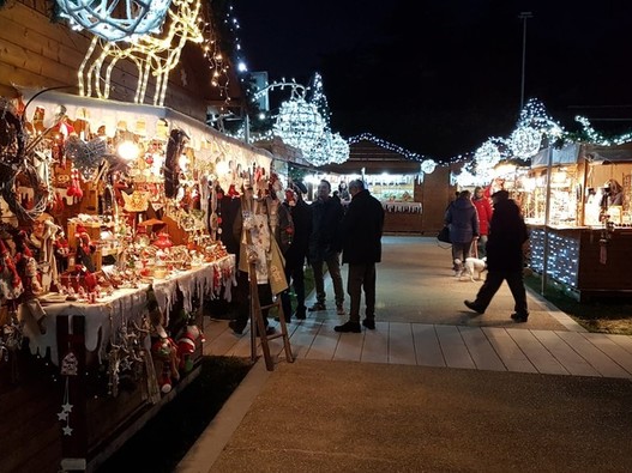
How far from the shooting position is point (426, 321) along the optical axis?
8431mm

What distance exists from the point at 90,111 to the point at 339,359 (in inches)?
147

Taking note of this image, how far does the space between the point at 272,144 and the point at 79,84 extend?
18.8ft

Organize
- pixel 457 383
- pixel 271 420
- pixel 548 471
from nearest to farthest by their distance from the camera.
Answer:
pixel 548 471
pixel 271 420
pixel 457 383

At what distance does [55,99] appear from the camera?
3883mm

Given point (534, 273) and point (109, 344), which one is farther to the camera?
point (534, 273)

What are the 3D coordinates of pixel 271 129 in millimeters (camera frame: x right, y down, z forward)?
(-930, -2239, 12265)

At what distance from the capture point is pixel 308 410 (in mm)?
5090

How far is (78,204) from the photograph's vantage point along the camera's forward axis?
4.57m

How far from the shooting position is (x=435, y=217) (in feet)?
82.7

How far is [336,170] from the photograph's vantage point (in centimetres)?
2489

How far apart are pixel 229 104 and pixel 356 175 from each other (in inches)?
683

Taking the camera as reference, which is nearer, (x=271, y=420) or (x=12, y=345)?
(x=12, y=345)

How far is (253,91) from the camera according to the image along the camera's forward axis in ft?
34.3

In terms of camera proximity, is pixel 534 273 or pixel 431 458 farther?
pixel 534 273

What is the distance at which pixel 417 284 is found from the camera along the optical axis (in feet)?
38.7

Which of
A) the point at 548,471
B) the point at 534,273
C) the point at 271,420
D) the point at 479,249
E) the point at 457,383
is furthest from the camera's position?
the point at 479,249

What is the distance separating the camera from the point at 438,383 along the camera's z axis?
5782 millimetres

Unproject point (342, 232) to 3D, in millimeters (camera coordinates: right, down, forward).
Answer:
(359, -49, 7946)

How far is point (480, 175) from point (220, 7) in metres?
15.4

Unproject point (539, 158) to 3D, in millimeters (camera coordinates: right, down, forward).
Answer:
(4815, -1682, 12622)

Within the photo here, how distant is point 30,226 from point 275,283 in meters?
2.99

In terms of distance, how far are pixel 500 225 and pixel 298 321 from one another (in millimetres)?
3317
